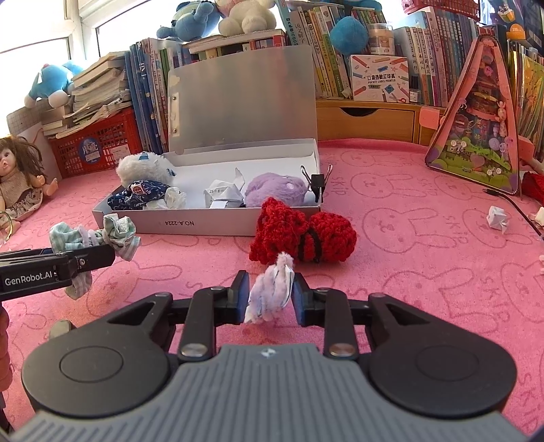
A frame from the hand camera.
Relative to the camera, pixel x=269, y=311 sits at a depth of 5.1 inches.
Pixel x=135, y=192 has a depth from the camera of 11.1 inches.
Relative to the camera, pixel x=344, y=250 sits at a depth of 7.9 inches.
From pixel x=135, y=192 to pixel x=324, y=142 it is 13.9 inches.
The range from the camera to pixel x=388, y=22 is 14.7 inches.
